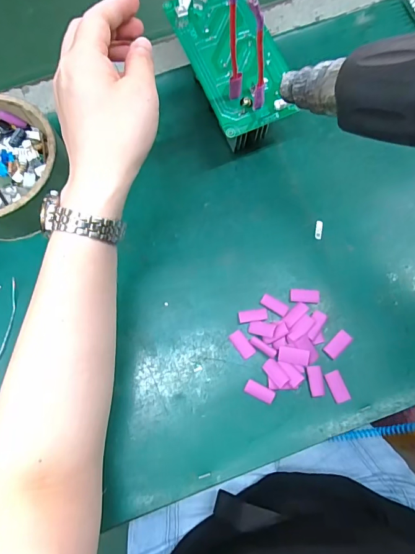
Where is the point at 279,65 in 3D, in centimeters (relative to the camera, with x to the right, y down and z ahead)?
(6.5, -19.2, 34.6)

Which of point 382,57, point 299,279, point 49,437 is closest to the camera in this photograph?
point 382,57

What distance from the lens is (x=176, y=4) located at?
35.2 centimetres

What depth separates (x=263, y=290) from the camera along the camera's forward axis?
343 mm

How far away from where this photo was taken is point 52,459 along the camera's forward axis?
0.799 ft

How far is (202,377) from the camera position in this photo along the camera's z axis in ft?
1.079

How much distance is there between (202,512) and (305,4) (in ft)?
1.897

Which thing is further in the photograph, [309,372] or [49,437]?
[309,372]

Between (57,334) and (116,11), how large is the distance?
0.733 ft

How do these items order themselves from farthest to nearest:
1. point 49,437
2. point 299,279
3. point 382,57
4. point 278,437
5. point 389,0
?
point 389,0 > point 299,279 > point 278,437 > point 49,437 > point 382,57

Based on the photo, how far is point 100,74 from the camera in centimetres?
23.5

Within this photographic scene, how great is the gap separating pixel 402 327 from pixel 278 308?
11.0 cm

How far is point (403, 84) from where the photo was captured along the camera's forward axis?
0.213 meters

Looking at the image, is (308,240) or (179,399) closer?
(179,399)

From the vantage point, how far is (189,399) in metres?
0.324

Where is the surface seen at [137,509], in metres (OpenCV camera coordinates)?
(-0.055, 0.184, 0.301)

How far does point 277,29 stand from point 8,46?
12.47 inches

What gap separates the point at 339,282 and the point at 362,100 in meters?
0.161

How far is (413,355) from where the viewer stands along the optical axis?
0.328 metres

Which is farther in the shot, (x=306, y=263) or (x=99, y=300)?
(x=306, y=263)

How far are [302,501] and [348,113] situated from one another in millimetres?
358

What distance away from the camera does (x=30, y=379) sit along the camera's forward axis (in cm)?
25.3

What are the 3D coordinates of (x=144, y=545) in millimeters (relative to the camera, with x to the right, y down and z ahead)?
(-72, 303, 428)
